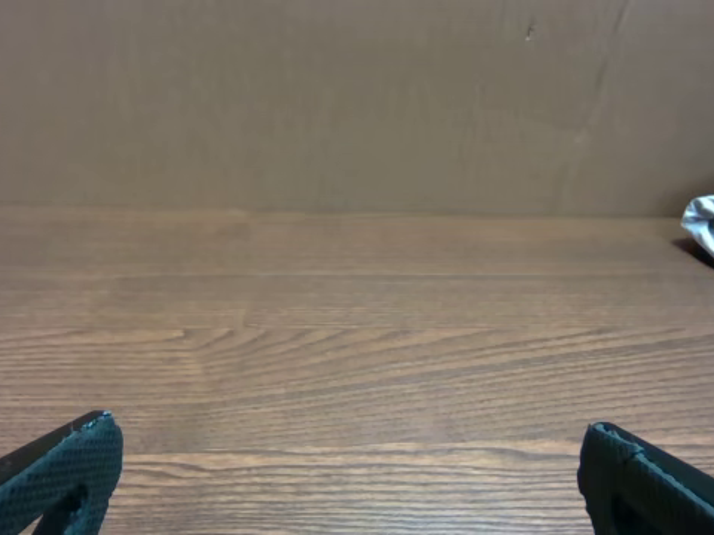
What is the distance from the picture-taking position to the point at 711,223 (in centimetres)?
56.0

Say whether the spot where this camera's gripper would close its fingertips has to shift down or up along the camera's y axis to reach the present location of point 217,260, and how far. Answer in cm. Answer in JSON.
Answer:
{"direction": "up", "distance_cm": 4.1}

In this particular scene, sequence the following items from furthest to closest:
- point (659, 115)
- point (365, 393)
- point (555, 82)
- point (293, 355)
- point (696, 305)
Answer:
point (659, 115) > point (555, 82) > point (696, 305) > point (293, 355) > point (365, 393)

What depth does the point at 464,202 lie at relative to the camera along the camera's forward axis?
0.636 metres

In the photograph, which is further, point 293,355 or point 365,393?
point 293,355

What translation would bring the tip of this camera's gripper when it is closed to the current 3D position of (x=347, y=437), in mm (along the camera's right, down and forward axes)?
(-5, 75, 214)

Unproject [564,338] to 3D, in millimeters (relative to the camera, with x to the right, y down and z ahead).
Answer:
(180, 61, 418)

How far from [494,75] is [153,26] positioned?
36.8cm

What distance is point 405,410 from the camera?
1.092 feet

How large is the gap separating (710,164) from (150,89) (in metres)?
0.708

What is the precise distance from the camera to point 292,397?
1.104 ft

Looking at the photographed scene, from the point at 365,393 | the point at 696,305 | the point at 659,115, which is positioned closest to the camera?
the point at 365,393

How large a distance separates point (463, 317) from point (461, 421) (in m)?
0.125

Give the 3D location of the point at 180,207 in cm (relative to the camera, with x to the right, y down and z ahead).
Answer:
(-22.0, -7.5, 60.0)

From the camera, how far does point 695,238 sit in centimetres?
57.3

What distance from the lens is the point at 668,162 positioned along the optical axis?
2.084 feet

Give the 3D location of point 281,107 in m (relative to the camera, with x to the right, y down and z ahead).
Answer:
(-0.085, -0.180, 0.544)

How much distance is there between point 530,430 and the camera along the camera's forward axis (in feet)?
1.064

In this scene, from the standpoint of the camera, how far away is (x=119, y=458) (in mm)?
97

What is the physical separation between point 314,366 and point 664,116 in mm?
543

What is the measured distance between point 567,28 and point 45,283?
1.941ft

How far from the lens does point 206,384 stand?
1.119 feet

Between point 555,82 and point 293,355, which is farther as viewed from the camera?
point 555,82

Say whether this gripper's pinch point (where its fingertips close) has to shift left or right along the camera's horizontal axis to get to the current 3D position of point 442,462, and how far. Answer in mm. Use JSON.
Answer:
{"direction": "right", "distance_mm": 54}

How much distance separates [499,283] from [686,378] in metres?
0.177

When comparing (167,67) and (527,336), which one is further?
(167,67)

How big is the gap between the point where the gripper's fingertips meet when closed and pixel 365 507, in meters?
0.199
